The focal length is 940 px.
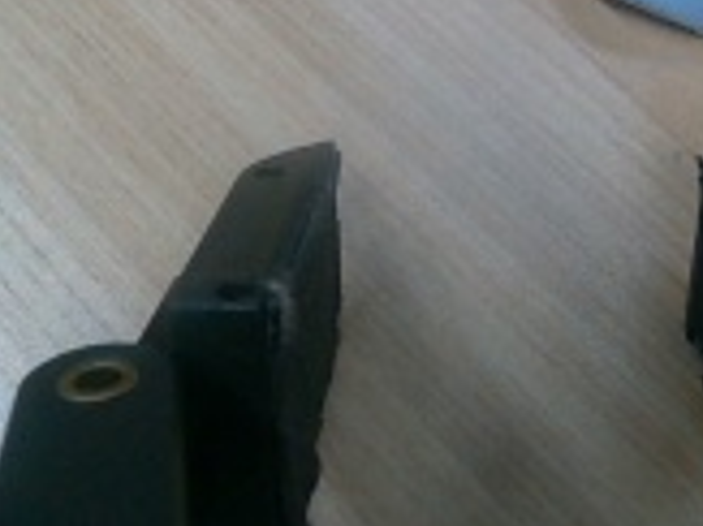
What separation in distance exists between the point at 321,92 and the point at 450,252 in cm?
2.8

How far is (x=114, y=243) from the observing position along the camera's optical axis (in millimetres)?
119

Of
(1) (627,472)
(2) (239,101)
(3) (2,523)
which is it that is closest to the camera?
(3) (2,523)

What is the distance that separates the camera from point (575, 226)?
4.54 inches

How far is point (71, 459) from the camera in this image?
0.06 m

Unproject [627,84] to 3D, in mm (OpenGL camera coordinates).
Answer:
(37, 24, -122)

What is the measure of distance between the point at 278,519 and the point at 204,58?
0.236 ft

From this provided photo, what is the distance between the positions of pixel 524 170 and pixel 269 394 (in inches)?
2.27

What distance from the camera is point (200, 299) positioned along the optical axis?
7.3 centimetres

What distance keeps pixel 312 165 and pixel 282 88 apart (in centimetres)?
2.7

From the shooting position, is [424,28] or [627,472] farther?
[424,28]

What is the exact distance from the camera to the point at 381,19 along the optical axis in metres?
0.13

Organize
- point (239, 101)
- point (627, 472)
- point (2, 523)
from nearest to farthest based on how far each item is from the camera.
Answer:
point (2, 523) < point (627, 472) < point (239, 101)

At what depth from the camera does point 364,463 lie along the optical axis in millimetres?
107

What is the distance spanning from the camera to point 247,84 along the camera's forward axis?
0.13 meters

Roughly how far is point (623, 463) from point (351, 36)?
6.6 centimetres

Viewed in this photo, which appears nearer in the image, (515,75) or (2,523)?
(2,523)

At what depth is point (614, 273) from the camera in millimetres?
113

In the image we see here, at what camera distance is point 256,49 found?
0.420ft

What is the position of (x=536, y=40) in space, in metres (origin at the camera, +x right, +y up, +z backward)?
(0.025, 0.030, -0.125)

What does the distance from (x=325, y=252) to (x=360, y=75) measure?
44mm

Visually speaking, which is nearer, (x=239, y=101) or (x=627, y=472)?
(x=627, y=472)

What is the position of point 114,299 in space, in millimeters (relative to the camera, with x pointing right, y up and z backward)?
(-28, -4, -117)
